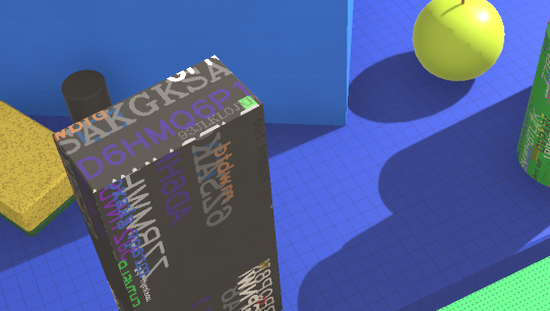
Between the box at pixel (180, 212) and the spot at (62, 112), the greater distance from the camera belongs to the spot at (62, 112).
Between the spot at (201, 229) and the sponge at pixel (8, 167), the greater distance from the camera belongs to the sponge at pixel (8, 167).
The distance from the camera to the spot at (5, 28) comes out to 60 cm.
